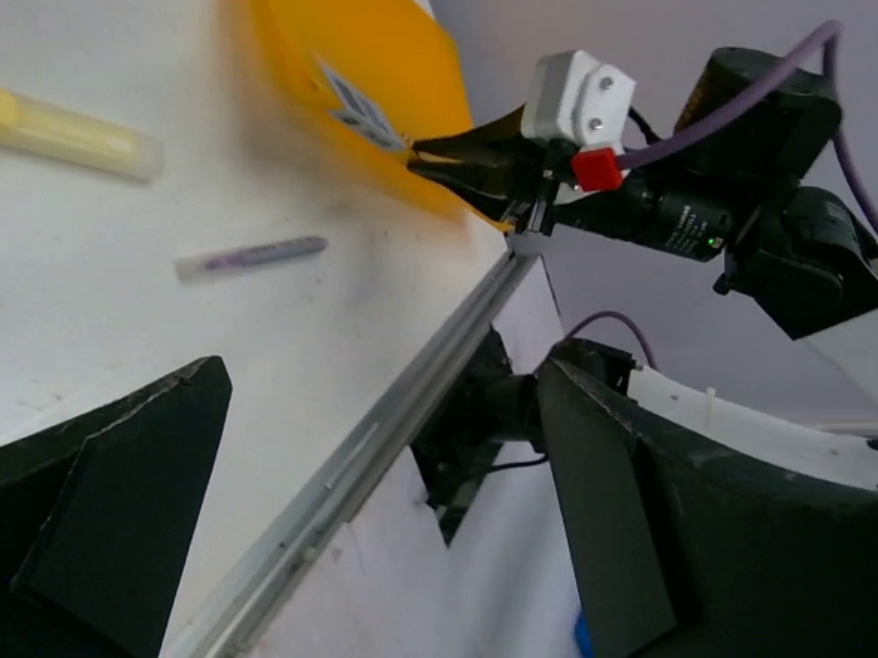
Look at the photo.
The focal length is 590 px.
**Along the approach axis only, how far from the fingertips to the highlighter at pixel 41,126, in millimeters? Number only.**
140

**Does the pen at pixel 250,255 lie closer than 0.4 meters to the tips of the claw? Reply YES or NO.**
YES

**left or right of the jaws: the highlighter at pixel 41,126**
left

